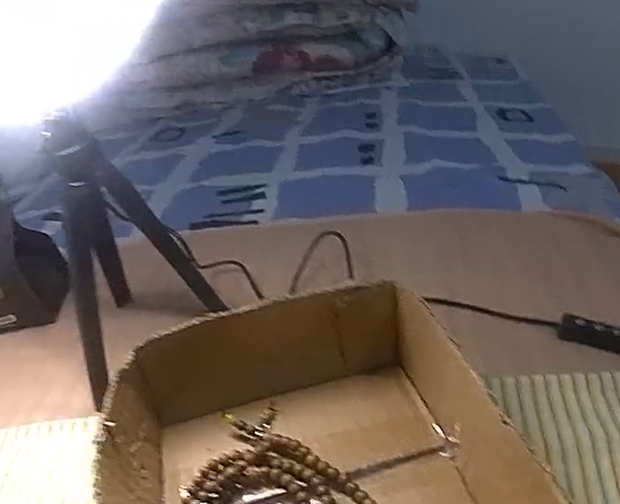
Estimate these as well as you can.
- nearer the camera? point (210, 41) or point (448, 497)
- Of point (210, 41) and point (448, 497), the shallower in depth is point (448, 497).
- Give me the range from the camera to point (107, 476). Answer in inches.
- Point (107, 476) sits 9.5 inches from the camera.
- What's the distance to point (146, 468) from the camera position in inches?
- Point (146, 468) lies at roughly 11.2 inches from the camera.
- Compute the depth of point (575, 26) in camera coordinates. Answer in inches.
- Point (575, 26) has a depth from the camera of 54.8 inches.
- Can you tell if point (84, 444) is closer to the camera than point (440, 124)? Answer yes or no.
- yes
